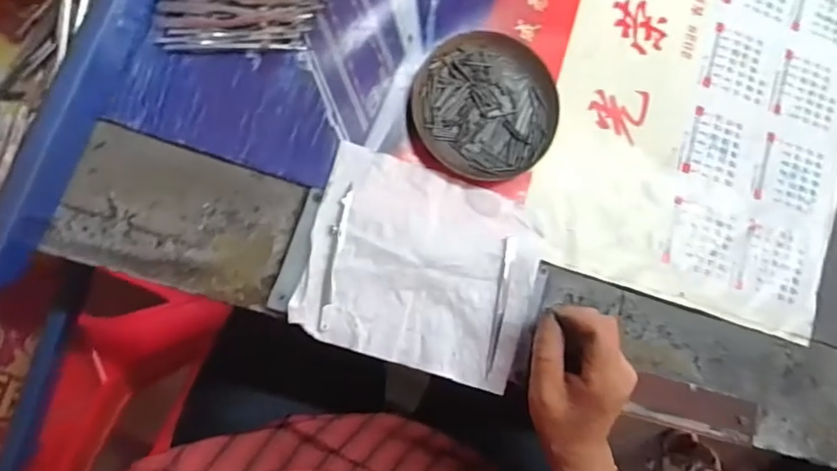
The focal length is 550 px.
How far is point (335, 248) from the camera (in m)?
0.400
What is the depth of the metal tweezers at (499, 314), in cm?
41.7
